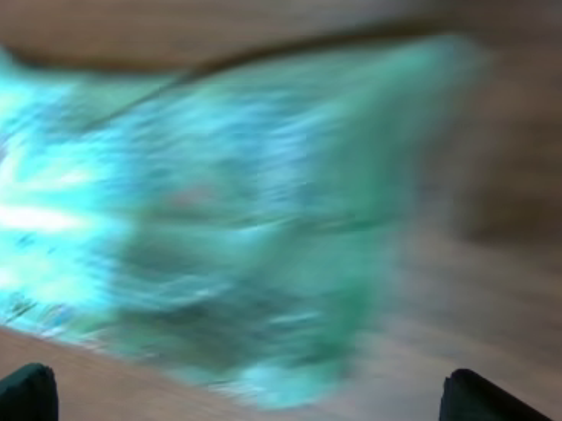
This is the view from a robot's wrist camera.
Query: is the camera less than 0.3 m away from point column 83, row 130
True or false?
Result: True.
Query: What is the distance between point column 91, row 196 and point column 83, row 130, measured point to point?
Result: ~1.7 cm.
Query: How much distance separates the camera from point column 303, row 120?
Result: ~10.6 cm.
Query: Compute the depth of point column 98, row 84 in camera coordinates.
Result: ~11.7 cm.
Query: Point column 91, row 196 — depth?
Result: ~12.5 cm.
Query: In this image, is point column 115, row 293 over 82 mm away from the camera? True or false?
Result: True.
